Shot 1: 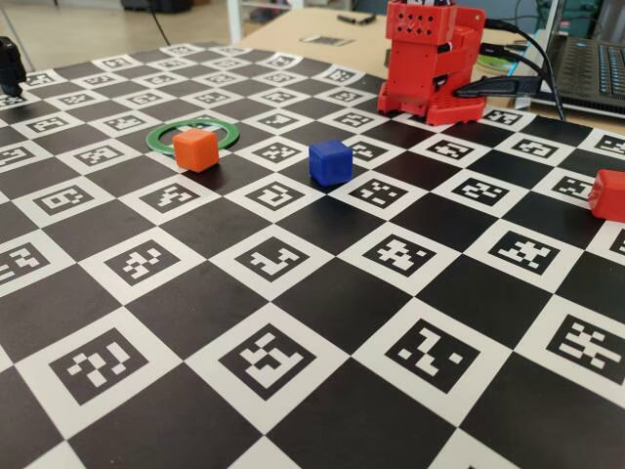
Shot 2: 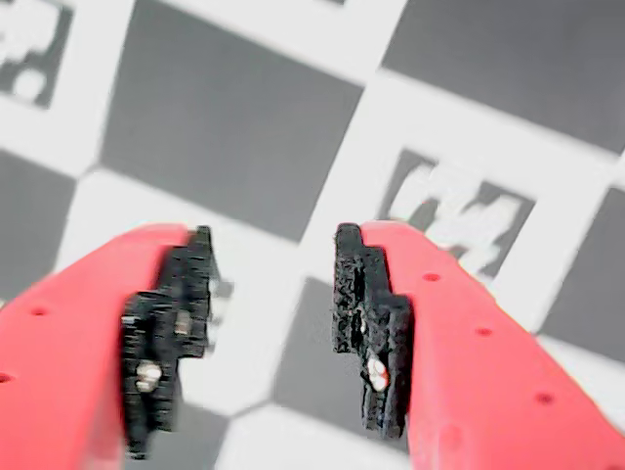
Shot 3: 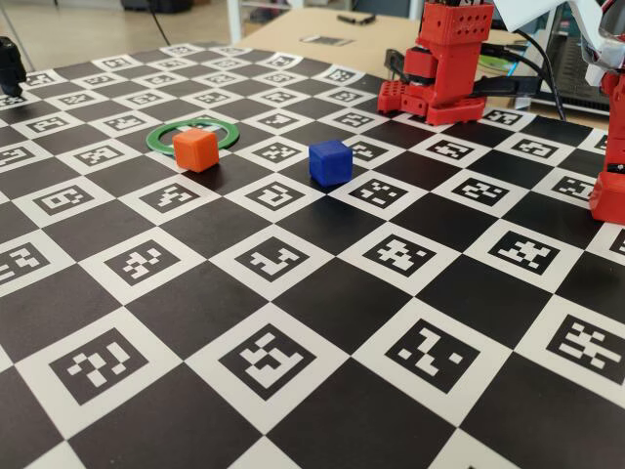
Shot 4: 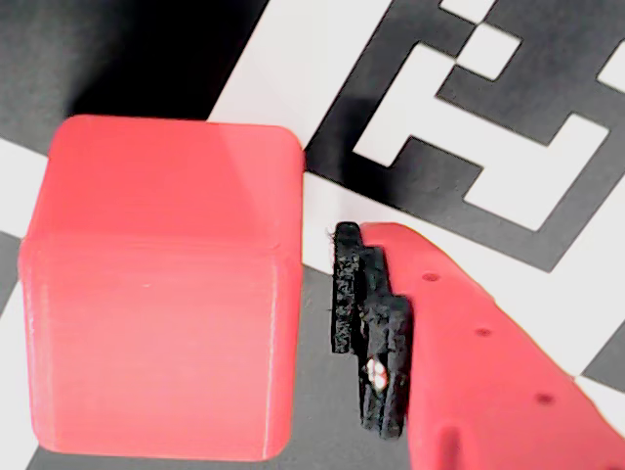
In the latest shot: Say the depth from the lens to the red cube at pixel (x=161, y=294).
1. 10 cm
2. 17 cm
1
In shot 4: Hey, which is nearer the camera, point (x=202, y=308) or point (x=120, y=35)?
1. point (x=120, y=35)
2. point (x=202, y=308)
2
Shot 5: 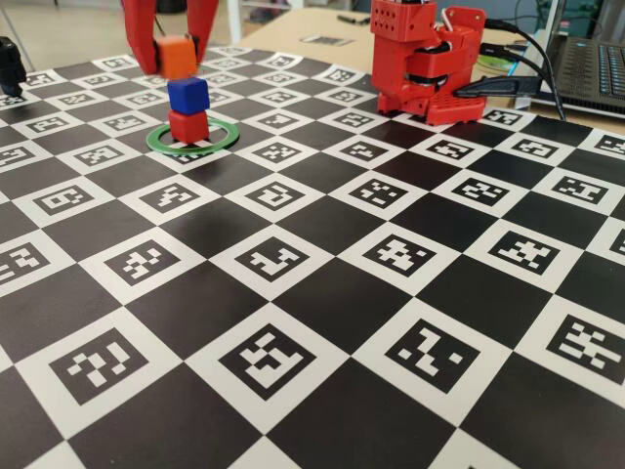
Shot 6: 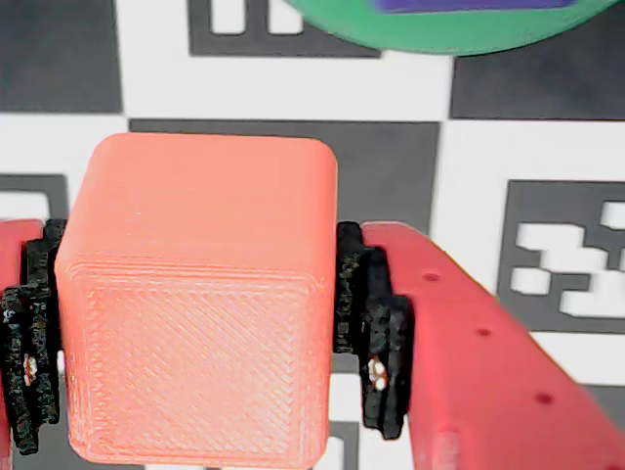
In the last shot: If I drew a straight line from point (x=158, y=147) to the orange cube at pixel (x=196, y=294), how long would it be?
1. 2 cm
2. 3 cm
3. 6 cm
2
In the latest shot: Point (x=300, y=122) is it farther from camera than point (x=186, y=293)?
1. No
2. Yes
2
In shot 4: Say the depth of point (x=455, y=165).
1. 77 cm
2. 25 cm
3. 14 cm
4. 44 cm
3
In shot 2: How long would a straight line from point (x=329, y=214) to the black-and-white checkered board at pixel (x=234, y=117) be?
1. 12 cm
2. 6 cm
2
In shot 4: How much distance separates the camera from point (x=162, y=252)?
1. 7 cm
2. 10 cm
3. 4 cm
2
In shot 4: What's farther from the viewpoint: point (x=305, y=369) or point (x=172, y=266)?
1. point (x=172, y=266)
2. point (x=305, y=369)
2
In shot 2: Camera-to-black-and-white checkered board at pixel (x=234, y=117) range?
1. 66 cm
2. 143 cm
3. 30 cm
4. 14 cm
3
